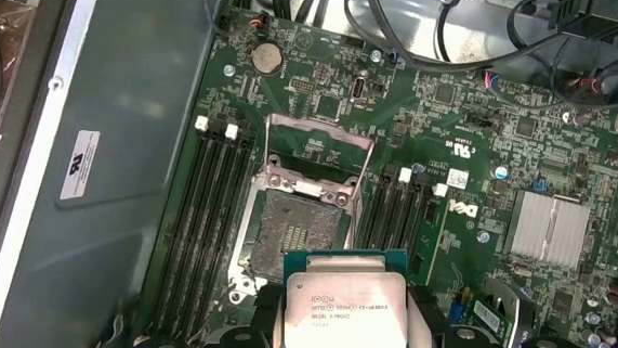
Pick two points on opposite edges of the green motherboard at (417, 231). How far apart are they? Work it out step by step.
True span ≈ 29.8 cm
Endpoints: (177, 167), (610, 284)
Span in pixels = √((610 − 177)² + (284 − 167)²) = 449 px
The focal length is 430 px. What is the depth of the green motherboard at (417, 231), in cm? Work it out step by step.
Distance from the camera = focal length × true span / span in pixels = 430 × 29.8 / 449 = 28.5 cm
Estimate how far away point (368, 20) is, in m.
0.309
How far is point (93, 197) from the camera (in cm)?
20.1
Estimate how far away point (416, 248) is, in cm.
27.7
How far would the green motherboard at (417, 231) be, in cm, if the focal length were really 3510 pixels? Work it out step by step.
Distance from the camera = focal length × true span / span in pixels = 3510 × 29.8 / 449 = 233.0 cm
